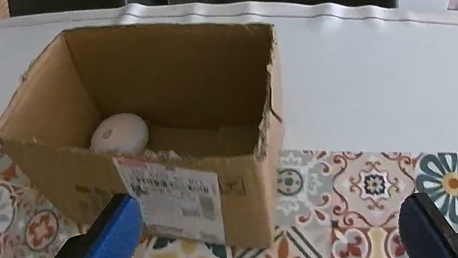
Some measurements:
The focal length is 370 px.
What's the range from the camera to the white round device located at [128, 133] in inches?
Around 15.4 in.

